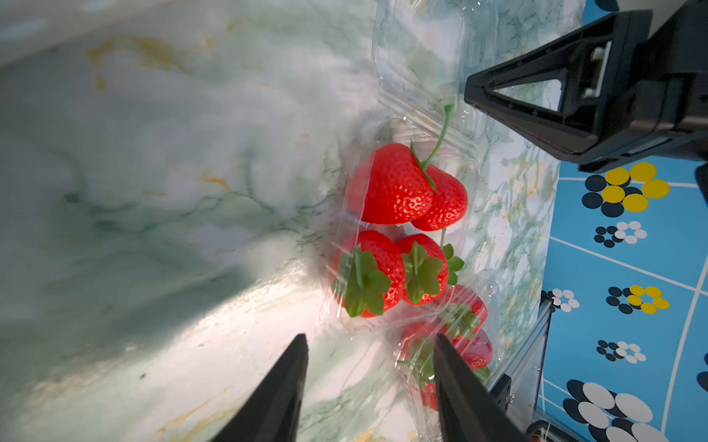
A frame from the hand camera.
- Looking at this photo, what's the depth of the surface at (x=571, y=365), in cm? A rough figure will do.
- about 53 cm
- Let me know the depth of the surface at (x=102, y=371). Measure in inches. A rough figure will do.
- about 3 in
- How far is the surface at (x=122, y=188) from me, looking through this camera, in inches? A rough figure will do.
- about 3 in
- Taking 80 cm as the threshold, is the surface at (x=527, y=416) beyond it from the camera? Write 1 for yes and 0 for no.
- 0
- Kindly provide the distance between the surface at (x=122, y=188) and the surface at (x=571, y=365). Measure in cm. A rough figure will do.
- about 76 cm
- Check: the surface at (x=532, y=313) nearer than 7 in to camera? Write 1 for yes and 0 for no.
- 0
